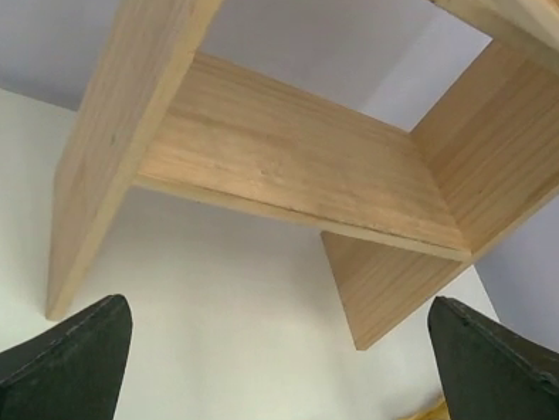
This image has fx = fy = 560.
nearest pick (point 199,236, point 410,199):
point 410,199
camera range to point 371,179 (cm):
58
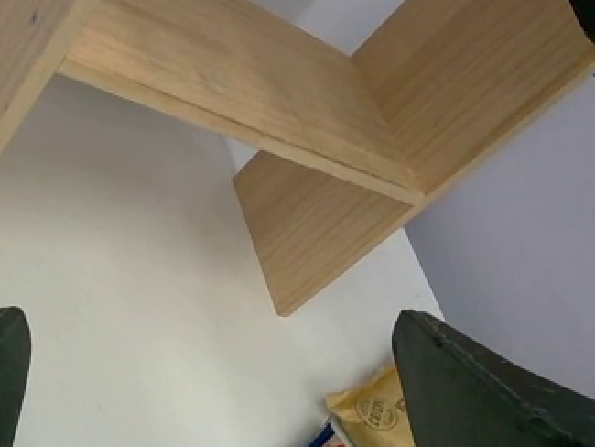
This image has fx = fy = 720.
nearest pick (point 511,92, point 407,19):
point 511,92
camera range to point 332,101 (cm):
66
